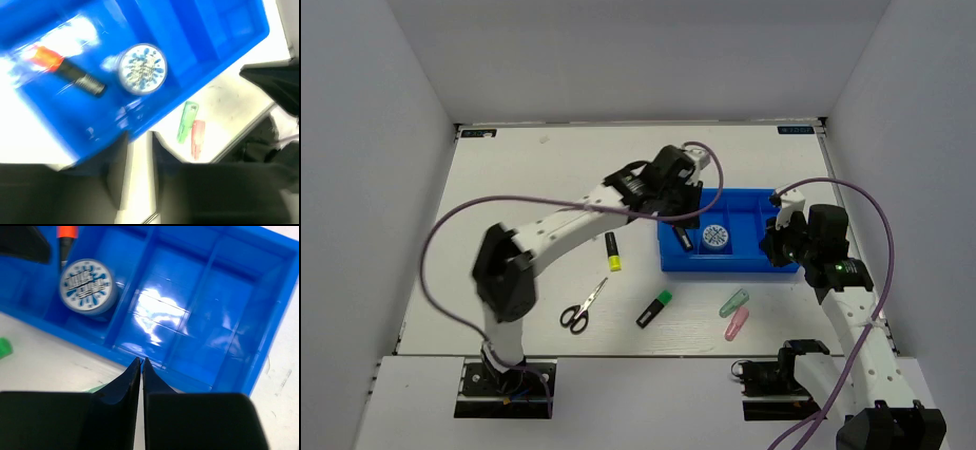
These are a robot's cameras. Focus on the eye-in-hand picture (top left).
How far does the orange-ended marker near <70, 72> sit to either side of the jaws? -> left by 3.9in
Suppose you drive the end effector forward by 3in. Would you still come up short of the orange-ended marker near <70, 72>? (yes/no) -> yes
